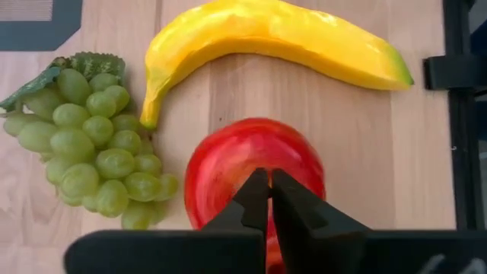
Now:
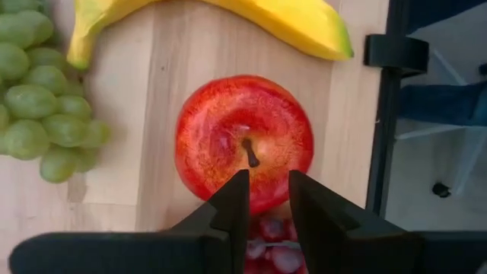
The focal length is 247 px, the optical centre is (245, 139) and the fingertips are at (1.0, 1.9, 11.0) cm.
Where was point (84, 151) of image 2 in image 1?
[157, 204]
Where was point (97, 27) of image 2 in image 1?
[163, 91]
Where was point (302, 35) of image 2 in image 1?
[352, 70]
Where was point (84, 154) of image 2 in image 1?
[157, 207]
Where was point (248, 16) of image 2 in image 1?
[296, 60]
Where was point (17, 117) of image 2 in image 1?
[105, 178]
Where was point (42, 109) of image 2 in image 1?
[124, 169]
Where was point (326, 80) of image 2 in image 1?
[385, 110]
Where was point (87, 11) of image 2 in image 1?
[155, 79]
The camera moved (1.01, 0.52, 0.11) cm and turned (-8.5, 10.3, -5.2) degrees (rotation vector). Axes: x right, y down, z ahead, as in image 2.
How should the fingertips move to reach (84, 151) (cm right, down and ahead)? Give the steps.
Match in image 1: (157, 204)
Lens distortion: small
With the camera's turn undone = (157, 204) rotated by (8.5, -10.3, 5.2) degrees = (102, 159)
Shift in x = 102 - 84 = 18 px
Pixels from centre = 102 - 245 = -143 px
Depth = (focal length * move right - pixels from centre * move ahead) / shift = (247 * 1.01 - (-143) * 0.11) / 18 = (249.47 - (-15.73)) / 18 = 265.2 / 18 = 14.7 cm
Right of the camera = (x - centre x) * depth / focal length = (84 - 245) * 14.7 / 247 = -9.6 cm
Down from the camera = (y - centre y) * depth / focal length = (151 - 139) * 14.7 / 247 = 0.7 cm
From the fingertips = (right, down, depth) - fingertips = (-9.6, 0.7, 14.7) - (1.0, 1.9, 11.0) = (-10.6, -1.2, 3.7) cm
Between the fingers? no
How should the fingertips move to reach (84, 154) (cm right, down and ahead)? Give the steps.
Match in image 1: (157, 207)
Lens distortion: small
With the camera's turn undone = (157, 207) rotated by (8.5, -10.3, 5.2) degrees = (102, 162)
Shift in x = 102 - 84 = 18 px
Pixels from centre = 102 - 245 = -143 px
Depth = (focal length * move right - pixels from centre * move ahead) / shift = (247 * 1.01 - (-143) * 0.11) / 18 = (249.47 - (-15.73)) / 18 = 265.2 / 18 = 14.7 cm
Right of the camera = (x - centre x) * depth / focal length = (84 - 245) * 14.7 / 247 = -9.6 cm
Down from the camera = (y - centre y) * depth / focal length = (154 - 139) * 14.7 / 247 = 0.9 cm
From the fingertips = (right, down, depth) - fingertips = (-9.6, 0.9, 14.7) - (1.0, 1.9, 11.0) = (-10.6, -1.0, 3.7) cm
Between the fingers? no
